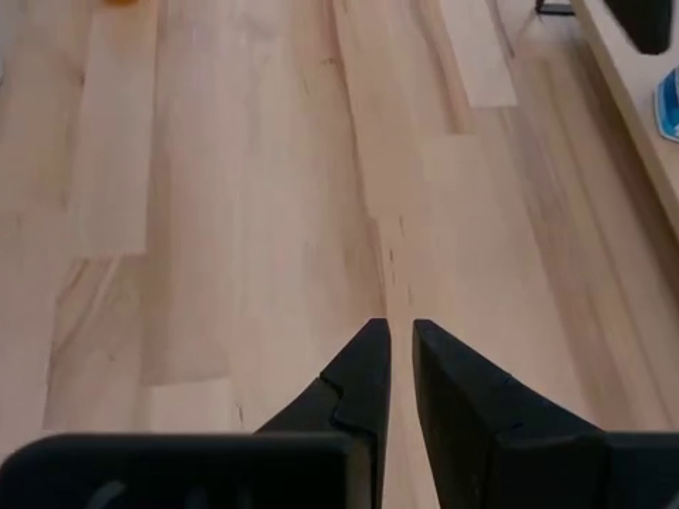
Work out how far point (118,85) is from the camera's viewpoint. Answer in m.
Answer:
0.329 m.
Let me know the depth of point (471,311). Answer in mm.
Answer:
282 mm.
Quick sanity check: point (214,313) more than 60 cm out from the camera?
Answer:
No.
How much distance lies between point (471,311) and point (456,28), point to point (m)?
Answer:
0.251 m.
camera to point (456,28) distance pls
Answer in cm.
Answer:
38.6 cm.
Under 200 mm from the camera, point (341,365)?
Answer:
Yes.
